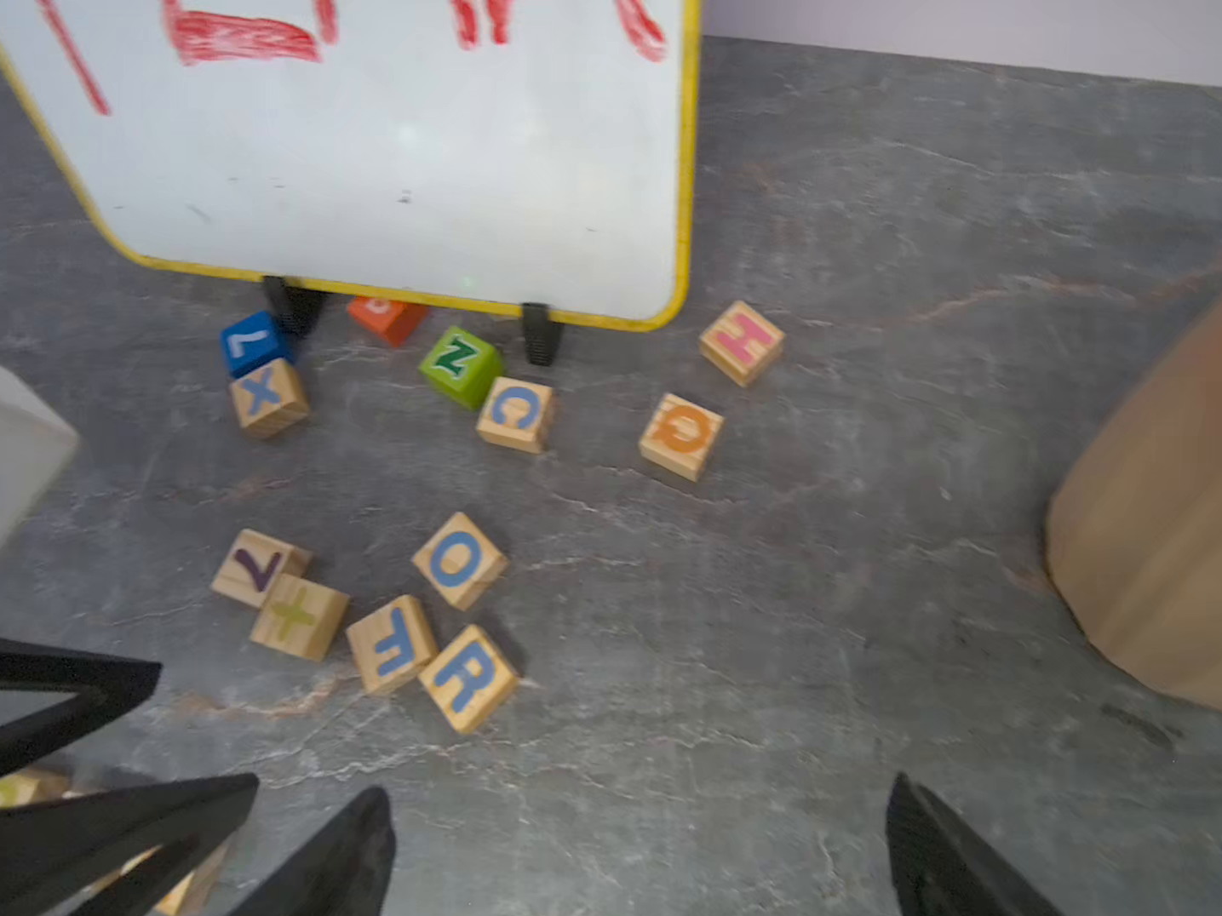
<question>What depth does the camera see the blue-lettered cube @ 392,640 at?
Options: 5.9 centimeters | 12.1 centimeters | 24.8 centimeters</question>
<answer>24.8 centimeters</answer>
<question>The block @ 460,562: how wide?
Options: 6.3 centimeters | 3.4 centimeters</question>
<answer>3.4 centimeters</answer>
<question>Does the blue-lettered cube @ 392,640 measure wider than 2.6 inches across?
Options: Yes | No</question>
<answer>No</answer>
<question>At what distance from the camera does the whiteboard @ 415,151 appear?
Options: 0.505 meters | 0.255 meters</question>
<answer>0.255 meters</answer>
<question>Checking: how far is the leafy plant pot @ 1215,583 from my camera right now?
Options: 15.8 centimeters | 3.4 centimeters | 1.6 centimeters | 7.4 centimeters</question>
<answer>15.8 centimeters</answer>
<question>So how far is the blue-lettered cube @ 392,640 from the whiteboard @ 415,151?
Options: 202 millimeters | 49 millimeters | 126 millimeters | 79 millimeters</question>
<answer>202 millimeters</answer>
